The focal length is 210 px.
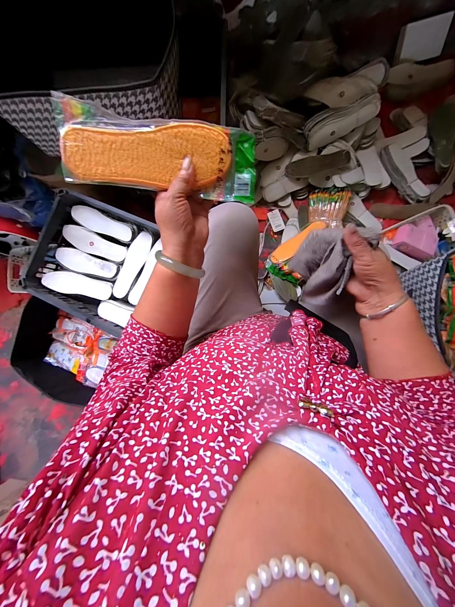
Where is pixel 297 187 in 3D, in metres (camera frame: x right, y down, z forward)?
(0.269, -0.446, 0.792)

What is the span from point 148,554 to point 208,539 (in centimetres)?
3.3

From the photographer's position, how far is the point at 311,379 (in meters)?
0.223

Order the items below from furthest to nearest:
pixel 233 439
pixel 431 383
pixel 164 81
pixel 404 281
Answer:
pixel 404 281 → pixel 164 81 → pixel 431 383 → pixel 233 439

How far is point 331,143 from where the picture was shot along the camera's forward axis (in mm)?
749

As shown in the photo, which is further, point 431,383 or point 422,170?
point 422,170

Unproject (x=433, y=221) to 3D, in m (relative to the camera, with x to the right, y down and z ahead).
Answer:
(0.719, -0.287, 0.721)

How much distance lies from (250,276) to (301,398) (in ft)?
0.939

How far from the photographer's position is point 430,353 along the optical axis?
27.6cm

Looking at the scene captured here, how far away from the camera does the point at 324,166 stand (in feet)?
2.489

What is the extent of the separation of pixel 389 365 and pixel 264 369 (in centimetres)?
20.0

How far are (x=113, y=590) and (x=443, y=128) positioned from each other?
1.233m

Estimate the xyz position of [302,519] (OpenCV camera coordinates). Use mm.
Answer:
(46, 133, 128)

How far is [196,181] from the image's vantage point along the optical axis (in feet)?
0.917

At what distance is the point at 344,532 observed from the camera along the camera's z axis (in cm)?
12.6

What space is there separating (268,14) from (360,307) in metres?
0.996

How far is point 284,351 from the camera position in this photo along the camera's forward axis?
0.252 metres

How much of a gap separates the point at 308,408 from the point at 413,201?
960mm

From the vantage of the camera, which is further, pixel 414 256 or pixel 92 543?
pixel 414 256

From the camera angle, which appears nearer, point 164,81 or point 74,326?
point 164,81

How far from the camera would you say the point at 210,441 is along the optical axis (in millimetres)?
163

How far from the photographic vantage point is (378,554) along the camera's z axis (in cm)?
12.0

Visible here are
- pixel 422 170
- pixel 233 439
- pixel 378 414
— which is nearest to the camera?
pixel 233 439
